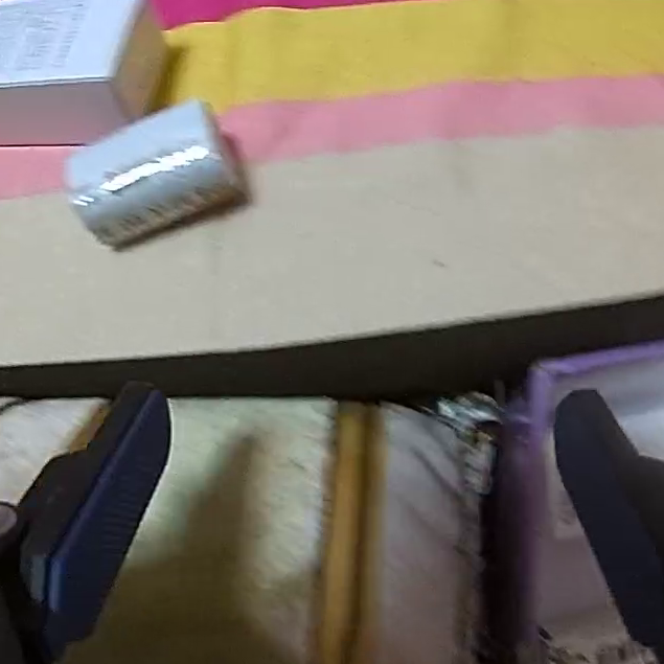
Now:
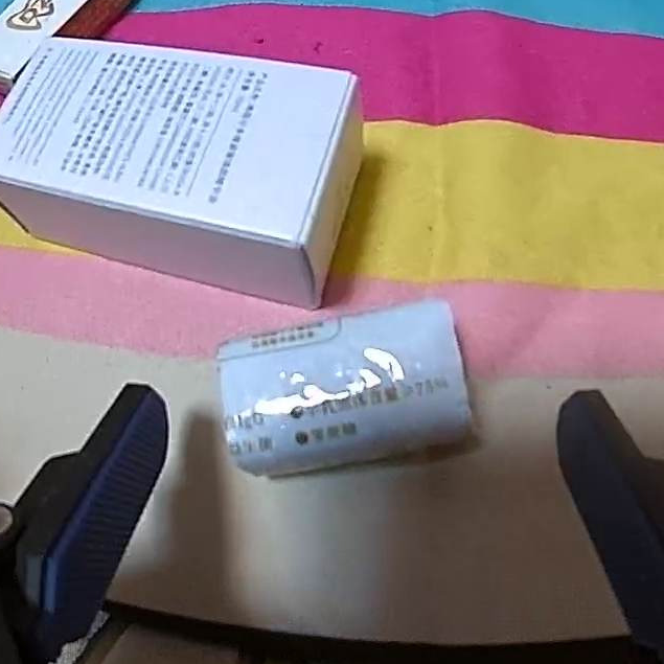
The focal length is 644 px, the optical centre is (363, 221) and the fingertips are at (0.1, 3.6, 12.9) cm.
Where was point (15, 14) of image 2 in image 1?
out of view
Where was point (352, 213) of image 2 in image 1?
[164, 81]
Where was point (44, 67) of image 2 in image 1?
out of view
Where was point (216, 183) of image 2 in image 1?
[60, 57]
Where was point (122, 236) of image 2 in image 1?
[10, 112]
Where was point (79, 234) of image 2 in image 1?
out of view
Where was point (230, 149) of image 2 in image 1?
[68, 38]
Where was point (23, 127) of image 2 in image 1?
out of view
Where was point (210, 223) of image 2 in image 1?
[56, 79]
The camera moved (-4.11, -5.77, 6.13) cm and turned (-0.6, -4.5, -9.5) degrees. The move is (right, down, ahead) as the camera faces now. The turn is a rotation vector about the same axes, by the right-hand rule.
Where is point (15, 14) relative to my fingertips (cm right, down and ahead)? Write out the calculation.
In image 1: out of view, so can't triangulate
Depth by eye: about 17.4 cm
Right of the camera: about -11.0 cm
Down from the camera: about -6.6 cm
From the fingertips = (right, down, depth) - fingertips = (-11.0, -6.6, 17.4) - (0.1, 3.6, 12.9) = (-11.1, -10.2, 4.5) cm
Would the fingertips close on that exact spot? no
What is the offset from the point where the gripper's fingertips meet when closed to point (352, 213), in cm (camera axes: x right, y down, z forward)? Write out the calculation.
In image 1: (164, 81)
Lens distortion: small
Corrected for the turn = (164, 81) rotated by (0.6, 4.5, 9.5) degrees = (243, 50)
Shift in y = 50 - 213 = -163 px
Pixels from centre = 50 - 221 = -171 px
Depth = (focal length * move down - pixels from centre * move ahead) / shift = (644 * (-5.77) - (-171) * 6.13) / (-163) = (-3715.88 - (-1048.23)) / (-163) = -2667.65 / (-163) = 16.4 cm
Right of the camera = (x - centre x) * depth / focal length = (352 - 363) * 16.4 / 644 = -0.3 cm
Down from the camera = (y - centre y) * depth / focal length = (213 - 221) * 16.4 / 644 = -0.2 cm
From the fingertips = (right, down, depth) - fingertips = (-0.3, -0.2, 16.4) - (0.1, 3.6, 12.9) = (-0.4, -3.8, 3.5) cm
Would the fingertips close on that exact spot? no
